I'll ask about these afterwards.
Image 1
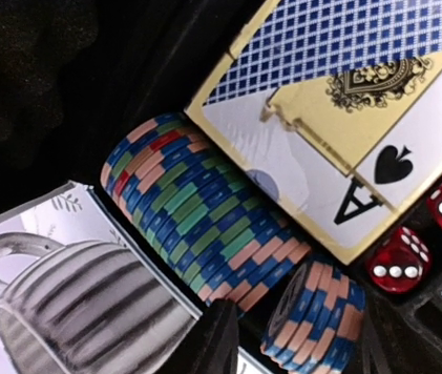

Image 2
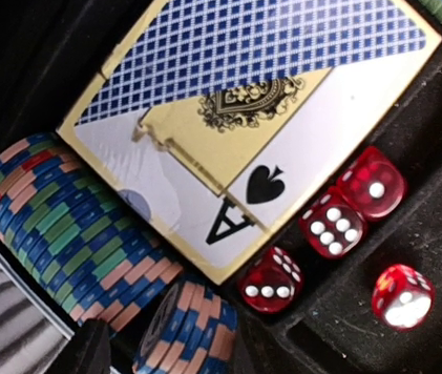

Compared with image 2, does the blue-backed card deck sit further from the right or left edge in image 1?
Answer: left
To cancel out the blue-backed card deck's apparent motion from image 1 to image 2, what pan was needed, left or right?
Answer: left
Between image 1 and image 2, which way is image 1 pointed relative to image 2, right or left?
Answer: left
